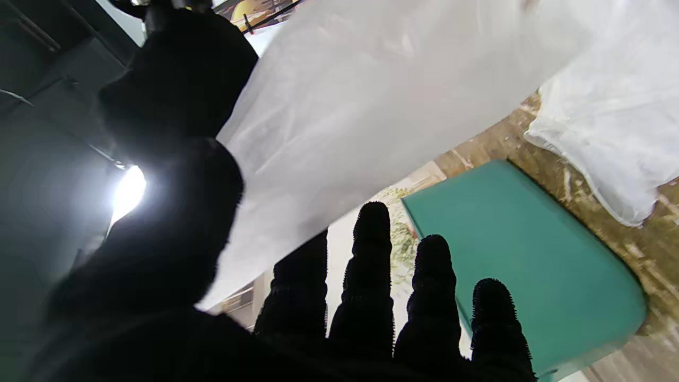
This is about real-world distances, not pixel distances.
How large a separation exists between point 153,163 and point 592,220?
0.352m

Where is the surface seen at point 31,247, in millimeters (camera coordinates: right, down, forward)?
(-2181, 361, 1983)

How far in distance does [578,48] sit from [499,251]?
183 mm

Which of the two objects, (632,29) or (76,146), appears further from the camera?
(76,146)

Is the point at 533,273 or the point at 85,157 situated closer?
the point at 533,273

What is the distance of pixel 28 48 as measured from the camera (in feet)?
7.642

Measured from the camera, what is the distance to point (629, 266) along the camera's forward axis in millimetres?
248

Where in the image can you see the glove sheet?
(372, 106)

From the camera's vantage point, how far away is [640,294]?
0.240 meters

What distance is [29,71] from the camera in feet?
7.534

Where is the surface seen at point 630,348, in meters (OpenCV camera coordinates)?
(0.308, 0.164, 0.304)

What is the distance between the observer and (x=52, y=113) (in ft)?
7.677

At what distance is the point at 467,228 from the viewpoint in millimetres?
319

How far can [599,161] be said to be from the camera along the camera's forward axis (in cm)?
22.0

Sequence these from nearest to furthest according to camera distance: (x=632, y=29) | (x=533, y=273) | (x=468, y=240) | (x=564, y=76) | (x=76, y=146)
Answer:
(x=632, y=29)
(x=564, y=76)
(x=533, y=273)
(x=468, y=240)
(x=76, y=146)

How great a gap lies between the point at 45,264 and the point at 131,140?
2.793 meters

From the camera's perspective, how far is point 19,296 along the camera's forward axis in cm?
185.8

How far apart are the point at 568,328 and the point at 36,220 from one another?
300.9cm
